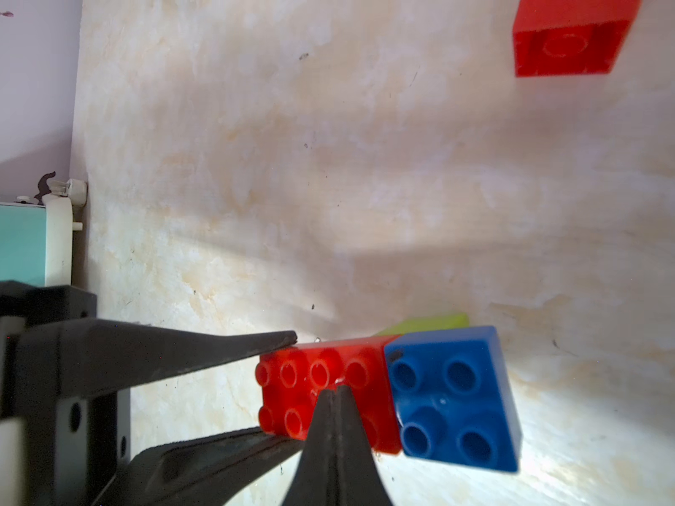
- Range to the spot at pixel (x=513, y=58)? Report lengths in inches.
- about 4.4 inches
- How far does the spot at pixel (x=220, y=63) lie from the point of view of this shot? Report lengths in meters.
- about 0.242 meters
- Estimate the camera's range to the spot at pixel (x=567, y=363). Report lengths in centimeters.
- about 11.4 centimeters
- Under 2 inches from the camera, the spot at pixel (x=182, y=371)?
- no
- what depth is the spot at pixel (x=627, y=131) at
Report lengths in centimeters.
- about 10.3 centimeters
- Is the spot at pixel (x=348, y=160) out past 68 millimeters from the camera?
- yes
